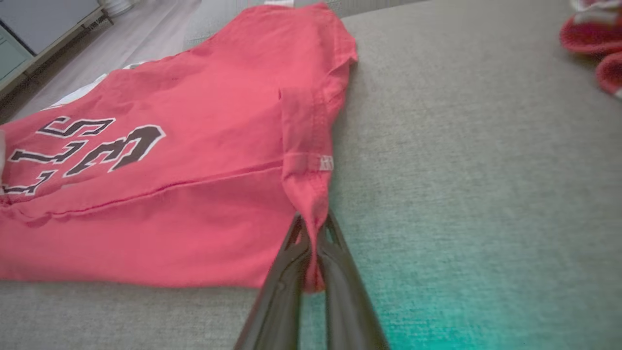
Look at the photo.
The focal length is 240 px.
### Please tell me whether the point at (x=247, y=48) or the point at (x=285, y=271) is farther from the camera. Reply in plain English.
It would be the point at (x=247, y=48).

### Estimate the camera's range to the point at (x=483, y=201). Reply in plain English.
About 4 inches from the camera.

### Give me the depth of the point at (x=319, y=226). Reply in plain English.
3 inches.

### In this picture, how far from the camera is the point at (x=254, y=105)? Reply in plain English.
Close to 6 inches.

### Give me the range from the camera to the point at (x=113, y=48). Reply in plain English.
68 inches or so.

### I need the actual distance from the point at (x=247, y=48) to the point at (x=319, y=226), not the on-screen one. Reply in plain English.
They're about 7 inches apart.

